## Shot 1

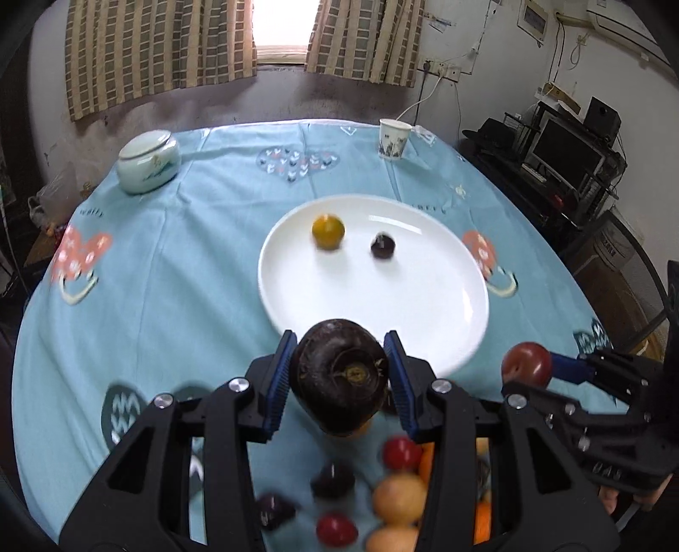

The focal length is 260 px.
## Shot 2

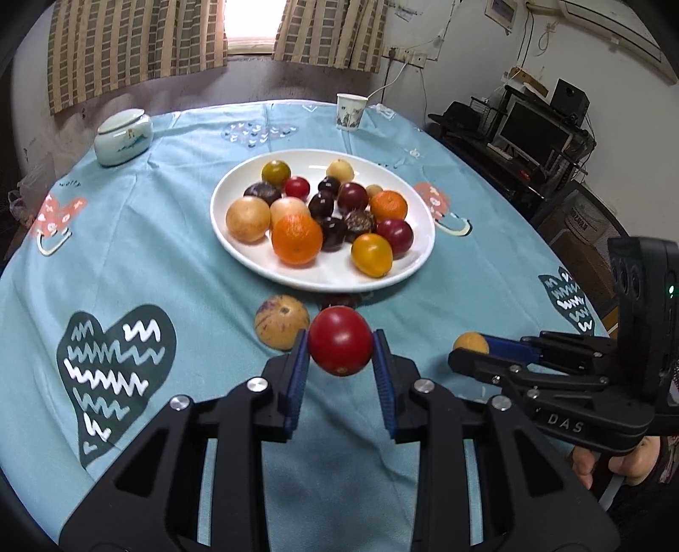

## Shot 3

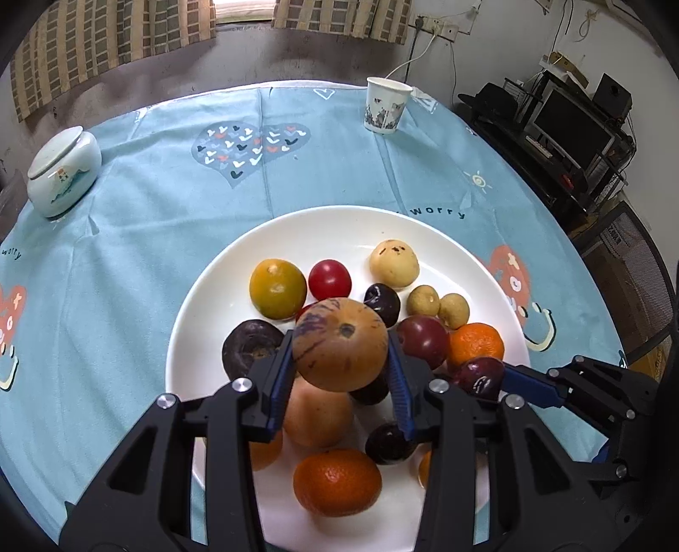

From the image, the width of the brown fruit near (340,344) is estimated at 1.5 in.
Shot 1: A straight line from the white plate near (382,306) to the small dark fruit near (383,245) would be 2.9 in long.
